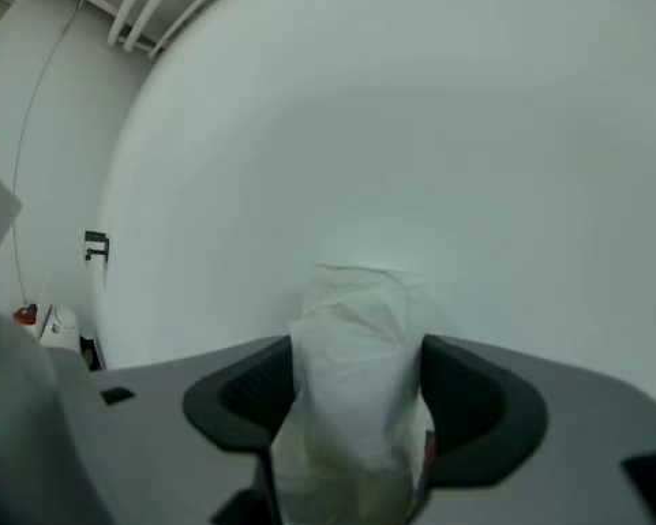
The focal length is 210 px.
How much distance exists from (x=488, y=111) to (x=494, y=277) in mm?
112

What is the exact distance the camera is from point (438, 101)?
0.107 m

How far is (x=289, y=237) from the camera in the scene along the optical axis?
0.164 meters

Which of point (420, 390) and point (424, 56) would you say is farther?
point (424, 56)

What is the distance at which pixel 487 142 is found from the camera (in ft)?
0.305

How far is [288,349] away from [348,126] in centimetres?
15.8

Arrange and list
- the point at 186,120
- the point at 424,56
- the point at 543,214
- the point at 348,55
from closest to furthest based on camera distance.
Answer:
1. the point at 543,214
2. the point at 424,56
3. the point at 348,55
4. the point at 186,120

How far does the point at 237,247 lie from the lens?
0.196m

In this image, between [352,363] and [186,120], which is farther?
[186,120]

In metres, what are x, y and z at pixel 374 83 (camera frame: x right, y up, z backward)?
(0.034, 0.147, -0.130)

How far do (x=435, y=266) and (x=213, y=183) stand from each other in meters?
0.252

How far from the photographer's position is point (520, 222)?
0.087 metres

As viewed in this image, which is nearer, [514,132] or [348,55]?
[514,132]

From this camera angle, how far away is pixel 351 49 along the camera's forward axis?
0.141 m

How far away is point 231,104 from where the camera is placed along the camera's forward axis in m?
0.227

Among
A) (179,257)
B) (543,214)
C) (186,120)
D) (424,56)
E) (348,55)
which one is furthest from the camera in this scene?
(186,120)

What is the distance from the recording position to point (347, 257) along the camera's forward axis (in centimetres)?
14.0

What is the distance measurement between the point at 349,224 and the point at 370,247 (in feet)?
0.073

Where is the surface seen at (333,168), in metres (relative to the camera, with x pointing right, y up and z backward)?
(0.003, 0.071, -0.146)

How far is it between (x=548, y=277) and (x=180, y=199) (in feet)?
1.334

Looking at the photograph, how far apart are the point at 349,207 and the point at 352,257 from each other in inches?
1.36

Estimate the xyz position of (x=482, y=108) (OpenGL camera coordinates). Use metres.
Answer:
(0.102, 0.103, -0.092)

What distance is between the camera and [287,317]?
6.47 inches
